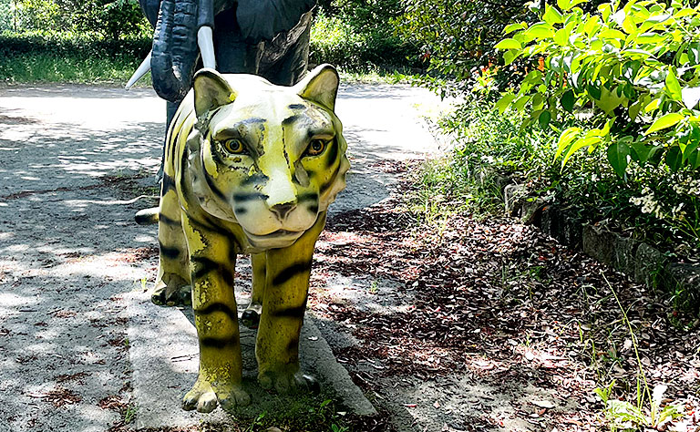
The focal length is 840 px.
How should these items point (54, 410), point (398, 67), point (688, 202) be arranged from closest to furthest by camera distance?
point (54, 410), point (688, 202), point (398, 67)

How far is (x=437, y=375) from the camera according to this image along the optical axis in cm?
402

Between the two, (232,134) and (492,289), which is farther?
(492,289)

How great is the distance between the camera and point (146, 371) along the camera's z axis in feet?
12.4

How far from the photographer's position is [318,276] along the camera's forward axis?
18.0ft

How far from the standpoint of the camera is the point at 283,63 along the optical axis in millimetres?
6336

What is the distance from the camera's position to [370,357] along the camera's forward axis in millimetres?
4198

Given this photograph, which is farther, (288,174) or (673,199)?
(673,199)

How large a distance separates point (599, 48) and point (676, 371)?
1.97 metres

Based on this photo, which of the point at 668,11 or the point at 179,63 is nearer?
the point at 668,11

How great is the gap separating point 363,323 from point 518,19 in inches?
116

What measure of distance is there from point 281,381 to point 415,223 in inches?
139

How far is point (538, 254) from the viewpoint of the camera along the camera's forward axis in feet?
18.7

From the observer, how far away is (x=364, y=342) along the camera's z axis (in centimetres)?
440

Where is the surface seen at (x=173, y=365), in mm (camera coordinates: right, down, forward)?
(-801, 675, 3835)

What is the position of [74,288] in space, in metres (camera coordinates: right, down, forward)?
(-1.68, 0.44, 5.09)

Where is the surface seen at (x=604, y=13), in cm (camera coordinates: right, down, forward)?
(80, -64, 265)

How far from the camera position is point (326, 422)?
340 centimetres

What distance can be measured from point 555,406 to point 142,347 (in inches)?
74.9

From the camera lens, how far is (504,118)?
7.70m

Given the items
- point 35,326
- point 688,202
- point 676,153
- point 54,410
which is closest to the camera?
point 676,153

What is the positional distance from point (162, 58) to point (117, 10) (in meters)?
20.0

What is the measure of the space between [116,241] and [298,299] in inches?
122
